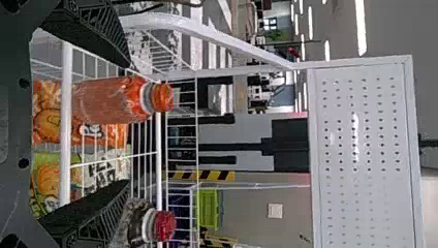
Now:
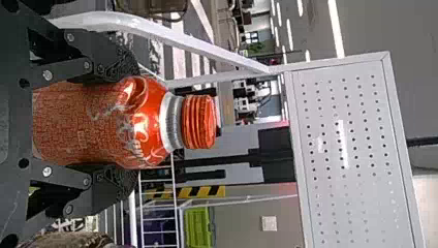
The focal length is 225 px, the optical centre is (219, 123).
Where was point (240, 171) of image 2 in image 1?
[251, 158]
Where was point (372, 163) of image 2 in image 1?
[383, 160]
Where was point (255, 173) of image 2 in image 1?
[266, 161]
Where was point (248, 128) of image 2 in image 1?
[261, 117]
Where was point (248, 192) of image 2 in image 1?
[257, 179]
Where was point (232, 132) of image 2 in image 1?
[246, 120]
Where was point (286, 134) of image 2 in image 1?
[300, 126]
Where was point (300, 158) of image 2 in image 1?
[315, 150]
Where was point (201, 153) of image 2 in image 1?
[214, 138]
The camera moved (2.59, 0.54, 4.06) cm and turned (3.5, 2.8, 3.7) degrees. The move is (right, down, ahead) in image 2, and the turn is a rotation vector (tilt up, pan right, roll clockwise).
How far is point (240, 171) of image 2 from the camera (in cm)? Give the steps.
Match in image 1: (251, 158)
Lens distortion: small
With the camera's turn undone = (251, 158) rotated by (-3.5, -2.8, -3.7) degrees = (243, 170)
Parallax in x = 243 - 240 = 3 px, too small to triangulate
Depth by eye ≈ 215.3 cm
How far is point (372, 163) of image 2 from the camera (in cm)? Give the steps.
Match in image 1: (383, 160)
Lens distortion: small
With the camera's turn undone = (383, 160) rotated by (-3.5, -2.8, -3.7) degrees = (371, 163)
Parallax in x = 371 - 372 = -1 px, too small to triangulate
Depth by eye ≈ 39.7 cm
